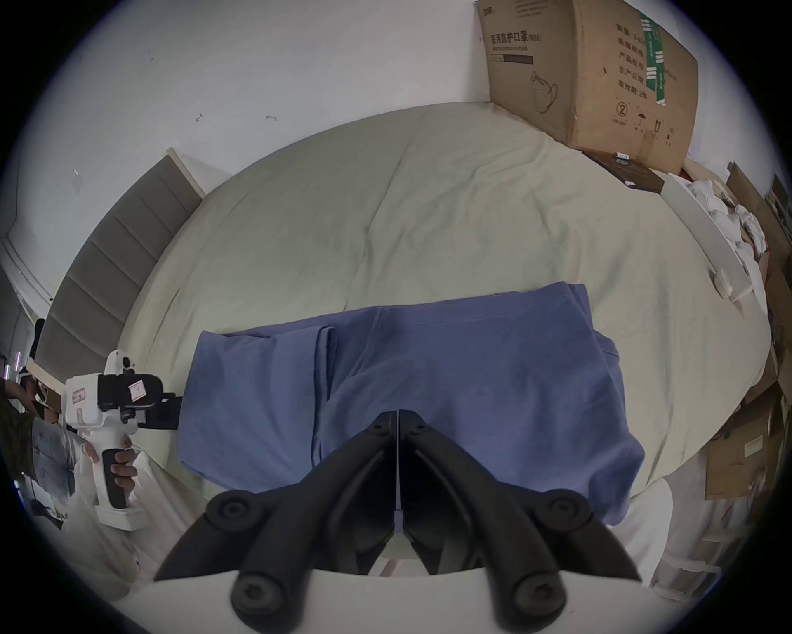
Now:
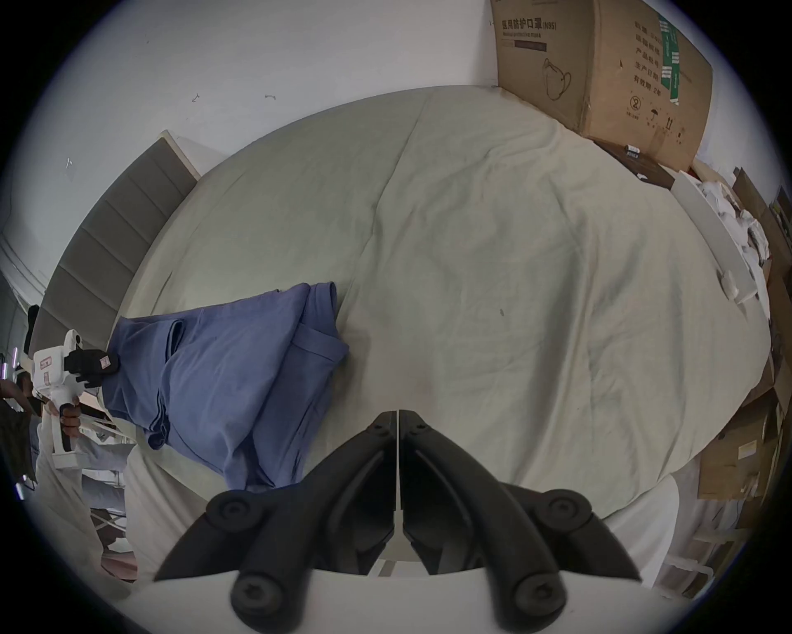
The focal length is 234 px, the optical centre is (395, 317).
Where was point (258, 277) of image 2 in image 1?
[261, 297]
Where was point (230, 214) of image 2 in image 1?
[232, 236]
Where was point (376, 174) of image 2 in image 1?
[369, 198]
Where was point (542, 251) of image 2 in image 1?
[524, 266]
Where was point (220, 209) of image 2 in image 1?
[222, 229]
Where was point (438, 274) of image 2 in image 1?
[425, 293]
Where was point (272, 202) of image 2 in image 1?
[271, 224]
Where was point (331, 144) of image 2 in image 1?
[327, 167]
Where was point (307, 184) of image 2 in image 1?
[305, 207]
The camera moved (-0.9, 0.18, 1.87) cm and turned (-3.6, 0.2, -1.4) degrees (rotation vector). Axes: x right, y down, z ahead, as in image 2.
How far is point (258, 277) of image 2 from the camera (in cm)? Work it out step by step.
Match in image 1: (261, 297)
Lens distortion: too large to triangulate
Depth ≈ 25.2 cm
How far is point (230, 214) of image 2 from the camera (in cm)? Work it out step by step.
Match in image 1: (232, 236)
Lens distortion: too large to triangulate
Depth ≈ 36.7 cm
